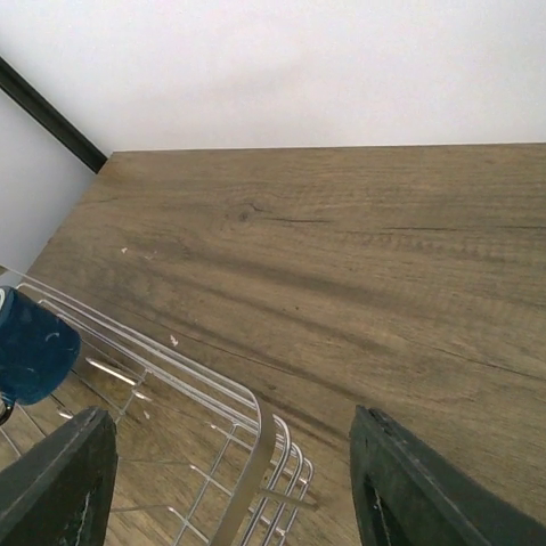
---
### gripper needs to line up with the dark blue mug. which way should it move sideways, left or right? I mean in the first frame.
Left.

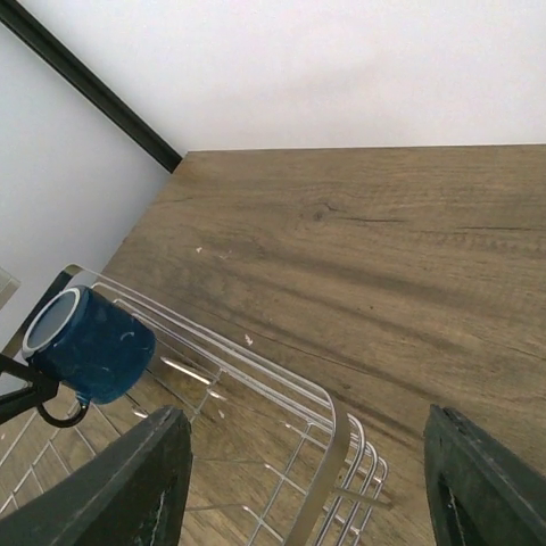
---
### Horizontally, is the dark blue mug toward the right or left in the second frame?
Left.

